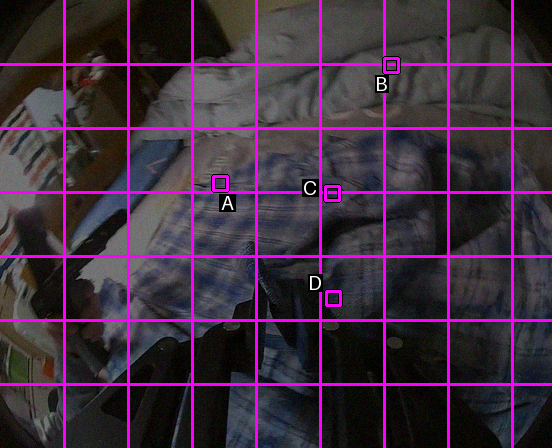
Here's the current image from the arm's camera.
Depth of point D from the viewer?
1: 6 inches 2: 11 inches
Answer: 1
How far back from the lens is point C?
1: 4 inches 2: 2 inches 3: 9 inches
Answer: 3
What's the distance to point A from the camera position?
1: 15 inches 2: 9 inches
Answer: 1
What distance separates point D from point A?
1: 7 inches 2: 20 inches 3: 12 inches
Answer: 3
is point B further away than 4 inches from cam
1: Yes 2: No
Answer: 1
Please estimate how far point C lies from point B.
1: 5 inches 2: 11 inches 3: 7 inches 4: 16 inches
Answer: 2
